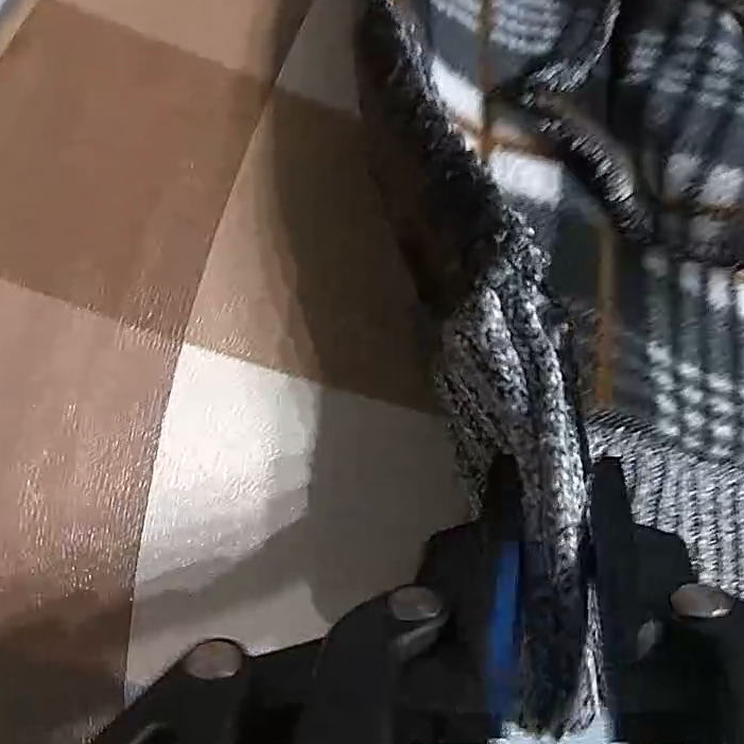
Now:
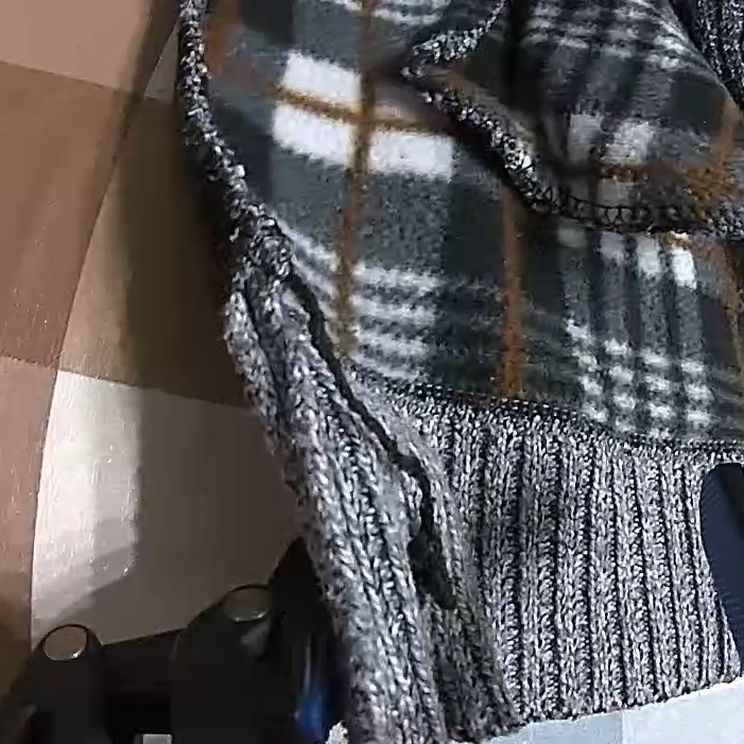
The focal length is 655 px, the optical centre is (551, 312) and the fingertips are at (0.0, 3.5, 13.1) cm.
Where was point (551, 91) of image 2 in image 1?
[651, 130]
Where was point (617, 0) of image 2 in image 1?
[711, 51]
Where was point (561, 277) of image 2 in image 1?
[646, 302]
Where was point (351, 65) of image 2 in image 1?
[475, 83]
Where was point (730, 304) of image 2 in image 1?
out of view
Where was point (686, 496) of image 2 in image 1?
[736, 510]
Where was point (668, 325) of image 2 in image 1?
[731, 353]
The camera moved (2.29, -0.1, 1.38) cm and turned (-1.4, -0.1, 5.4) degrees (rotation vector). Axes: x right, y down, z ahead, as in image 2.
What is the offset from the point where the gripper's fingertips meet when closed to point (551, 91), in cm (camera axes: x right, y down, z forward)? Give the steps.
Match in image 1: (651, 130)
Lens distortion: small
Corrected for the turn = (651, 130) rotated by (1.4, 0.1, -5.4) degrees = (634, 104)
Shift in x = 634 - 551 = 83 px
Pixels from centre = 634 - 551 = 83 px
Depth = (focal length × move right - pixels from centre × move ahead) / shift = (655 × 2.29 - 83 × 1.38) / 83 = (1499.95 - 114.54) / 83 = 1385.41 / 83 = 16.7 cm
Right of the camera ≈ 0.0 cm
Down from the camera ≈ -5.8 cm
Offset = (right, down, depth) - fingertips = (0.0, -5.8, 16.7) - (0.0, 3.5, 13.1) = (0.0, -9.3, 3.6) cm
Between the fingers? no
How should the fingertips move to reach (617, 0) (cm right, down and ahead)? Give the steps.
Match in image 1: (711, 51)
Lens distortion: too large to triangulate
Depth by eye ≈ 16.9 cm
Right of the camera ≈ 1.9 cm
Down from the camera ≈ -8.8 cm
Offset = (right, down, depth) - fingertips = (1.9, -8.8, 16.9) - (0.0, 3.5, 13.1) = (1.9, -12.3, 3.8) cm
Between the fingers? no
